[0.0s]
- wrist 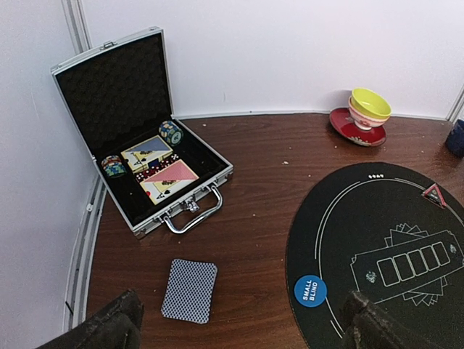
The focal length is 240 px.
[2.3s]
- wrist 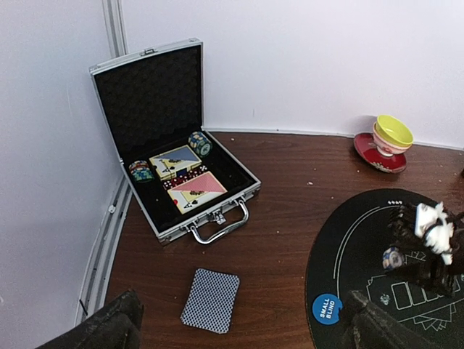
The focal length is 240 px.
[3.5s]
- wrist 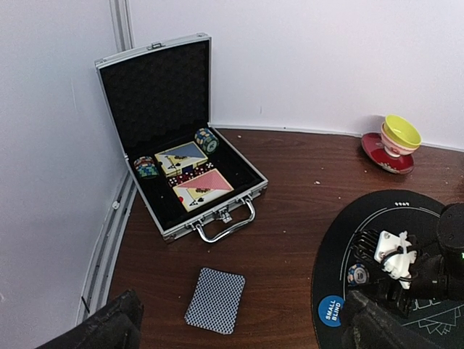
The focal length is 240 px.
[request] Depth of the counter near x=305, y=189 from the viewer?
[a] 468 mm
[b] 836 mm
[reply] a
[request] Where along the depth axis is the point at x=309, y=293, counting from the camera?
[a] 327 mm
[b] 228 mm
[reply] a
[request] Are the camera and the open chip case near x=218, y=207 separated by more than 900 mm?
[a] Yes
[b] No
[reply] b
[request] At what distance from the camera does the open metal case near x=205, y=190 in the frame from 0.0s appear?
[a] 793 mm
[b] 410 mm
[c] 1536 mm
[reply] b
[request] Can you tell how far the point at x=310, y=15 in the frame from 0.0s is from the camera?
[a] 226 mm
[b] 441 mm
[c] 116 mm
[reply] b
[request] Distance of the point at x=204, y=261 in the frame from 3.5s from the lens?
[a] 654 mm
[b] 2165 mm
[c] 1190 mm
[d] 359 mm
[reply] d
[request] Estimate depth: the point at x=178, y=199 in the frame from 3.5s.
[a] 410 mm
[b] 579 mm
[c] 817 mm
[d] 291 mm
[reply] a
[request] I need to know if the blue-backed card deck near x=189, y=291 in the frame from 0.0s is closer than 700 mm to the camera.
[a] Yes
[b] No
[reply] a
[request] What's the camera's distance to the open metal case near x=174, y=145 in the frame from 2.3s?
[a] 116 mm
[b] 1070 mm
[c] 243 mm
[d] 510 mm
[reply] d
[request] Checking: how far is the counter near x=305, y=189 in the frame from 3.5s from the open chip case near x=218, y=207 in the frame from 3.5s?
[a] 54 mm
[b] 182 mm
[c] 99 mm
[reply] b
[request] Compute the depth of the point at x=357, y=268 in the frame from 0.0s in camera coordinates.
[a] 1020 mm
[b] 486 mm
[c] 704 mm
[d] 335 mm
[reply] d
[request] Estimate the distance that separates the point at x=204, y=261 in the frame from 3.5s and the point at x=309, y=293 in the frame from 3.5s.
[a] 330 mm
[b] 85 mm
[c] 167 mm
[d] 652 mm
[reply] c
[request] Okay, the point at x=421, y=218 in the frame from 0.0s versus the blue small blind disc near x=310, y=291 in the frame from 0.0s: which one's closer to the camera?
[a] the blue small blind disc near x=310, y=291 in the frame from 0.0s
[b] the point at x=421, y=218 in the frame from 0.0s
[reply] a
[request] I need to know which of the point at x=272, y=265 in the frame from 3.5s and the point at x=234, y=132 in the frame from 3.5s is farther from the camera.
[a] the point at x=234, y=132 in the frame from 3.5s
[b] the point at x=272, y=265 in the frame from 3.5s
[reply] a
